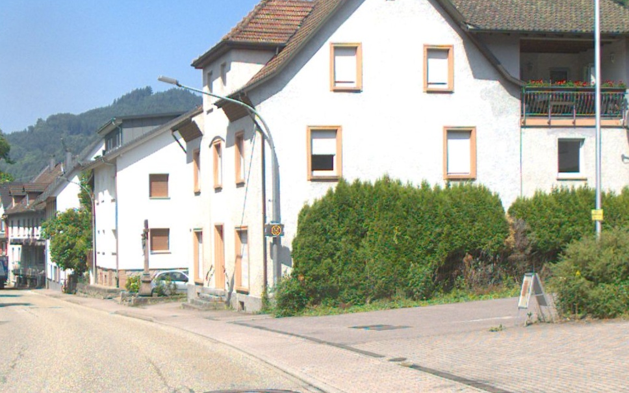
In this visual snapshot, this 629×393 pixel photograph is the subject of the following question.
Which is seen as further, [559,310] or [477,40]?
[477,40]

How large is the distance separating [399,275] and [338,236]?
2168 millimetres

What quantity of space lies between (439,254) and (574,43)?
516 inches

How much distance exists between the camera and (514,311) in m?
24.8

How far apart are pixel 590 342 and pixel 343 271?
50.6 feet

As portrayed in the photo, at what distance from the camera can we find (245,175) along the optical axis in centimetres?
3671

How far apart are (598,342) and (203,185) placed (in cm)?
2849

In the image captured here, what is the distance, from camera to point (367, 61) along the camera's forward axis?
120 feet

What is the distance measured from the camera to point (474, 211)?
32.4 m

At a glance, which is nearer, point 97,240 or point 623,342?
point 623,342

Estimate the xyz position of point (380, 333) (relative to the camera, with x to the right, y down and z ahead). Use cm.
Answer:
(130, 260, 2094)

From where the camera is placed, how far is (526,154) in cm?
3869

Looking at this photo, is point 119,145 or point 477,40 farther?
point 119,145

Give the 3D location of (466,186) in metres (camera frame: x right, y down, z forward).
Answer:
(4.64, -0.27, 32.81)

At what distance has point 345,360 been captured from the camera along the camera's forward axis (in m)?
16.4

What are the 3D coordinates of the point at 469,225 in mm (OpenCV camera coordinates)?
(4643, 858, 32264)

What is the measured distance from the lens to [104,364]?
16616 millimetres

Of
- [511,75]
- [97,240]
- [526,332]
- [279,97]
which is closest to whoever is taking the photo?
[526,332]

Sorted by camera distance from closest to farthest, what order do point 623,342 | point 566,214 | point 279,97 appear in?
1. point 623,342
2. point 566,214
3. point 279,97

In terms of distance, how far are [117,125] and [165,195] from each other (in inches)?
208

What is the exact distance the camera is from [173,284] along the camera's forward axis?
53.1m

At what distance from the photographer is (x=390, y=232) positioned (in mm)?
31323

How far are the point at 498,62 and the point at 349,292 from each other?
1128cm
